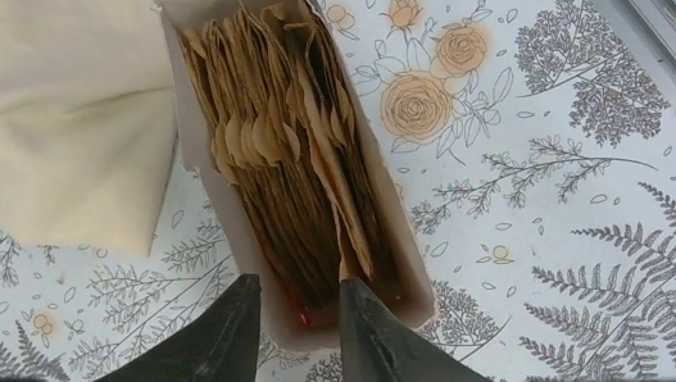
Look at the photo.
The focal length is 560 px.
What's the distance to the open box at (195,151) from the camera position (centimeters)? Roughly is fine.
approx. 19 cm
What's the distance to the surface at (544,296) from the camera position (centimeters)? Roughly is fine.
approx. 30 cm
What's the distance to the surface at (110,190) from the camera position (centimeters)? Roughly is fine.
approx. 30 cm
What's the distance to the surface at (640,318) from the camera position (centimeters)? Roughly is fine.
approx. 29 cm
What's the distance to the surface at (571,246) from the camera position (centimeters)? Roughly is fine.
approx. 30 cm
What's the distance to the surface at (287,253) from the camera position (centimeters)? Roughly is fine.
approx. 19 cm
